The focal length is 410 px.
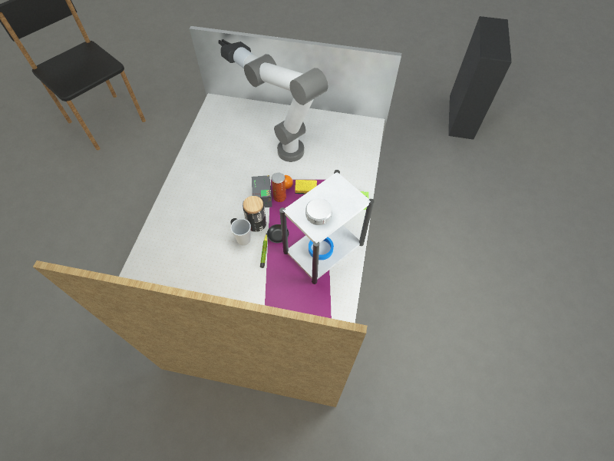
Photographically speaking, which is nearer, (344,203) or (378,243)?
(344,203)

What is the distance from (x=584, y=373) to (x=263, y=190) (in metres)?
1.872

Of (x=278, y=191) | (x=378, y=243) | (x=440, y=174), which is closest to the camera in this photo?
(x=278, y=191)

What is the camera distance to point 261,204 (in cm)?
151.6

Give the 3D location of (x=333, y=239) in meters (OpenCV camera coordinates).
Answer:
(0.102, 0.034, 1.588)

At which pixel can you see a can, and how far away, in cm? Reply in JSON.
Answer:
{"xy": [278, 187], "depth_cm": 160.5}

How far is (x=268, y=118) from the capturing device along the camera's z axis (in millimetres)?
1950

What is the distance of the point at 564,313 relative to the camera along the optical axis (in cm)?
226.1

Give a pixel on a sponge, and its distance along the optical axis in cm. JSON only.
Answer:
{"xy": [305, 186], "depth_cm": 171.0}

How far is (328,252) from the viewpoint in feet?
5.112

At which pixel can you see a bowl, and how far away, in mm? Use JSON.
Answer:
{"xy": [275, 233], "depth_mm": 1612}

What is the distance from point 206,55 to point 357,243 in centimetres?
108.9

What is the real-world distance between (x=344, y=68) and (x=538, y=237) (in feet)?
5.359

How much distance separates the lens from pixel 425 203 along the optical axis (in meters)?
2.641

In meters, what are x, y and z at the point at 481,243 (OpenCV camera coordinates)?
(1.057, 0.081, 2.488)

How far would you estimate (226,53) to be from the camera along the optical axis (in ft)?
5.435

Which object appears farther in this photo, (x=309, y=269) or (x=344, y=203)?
(x=309, y=269)

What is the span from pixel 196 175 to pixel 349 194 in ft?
2.448

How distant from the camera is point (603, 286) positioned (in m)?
2.343

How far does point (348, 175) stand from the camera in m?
1.772

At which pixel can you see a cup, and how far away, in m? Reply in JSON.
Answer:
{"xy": [242, 229], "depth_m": 1.586}
